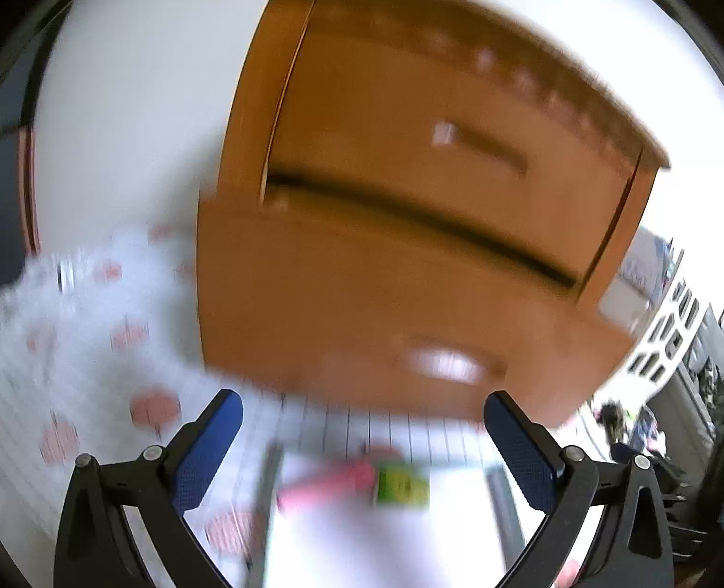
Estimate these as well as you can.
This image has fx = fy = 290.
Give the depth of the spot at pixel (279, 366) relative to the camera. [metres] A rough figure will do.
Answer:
Around 0.22 metres.
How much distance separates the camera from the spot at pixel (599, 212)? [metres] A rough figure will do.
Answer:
Roughly 0.24 metres.
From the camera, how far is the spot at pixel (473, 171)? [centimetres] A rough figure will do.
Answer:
About 24 centimetres.
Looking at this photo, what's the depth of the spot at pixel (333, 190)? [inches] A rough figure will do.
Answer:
It's about 10 inches away.
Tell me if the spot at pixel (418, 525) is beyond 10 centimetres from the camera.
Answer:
Yes.
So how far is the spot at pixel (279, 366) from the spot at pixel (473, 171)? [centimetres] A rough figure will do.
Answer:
Close to 25 centimetres.
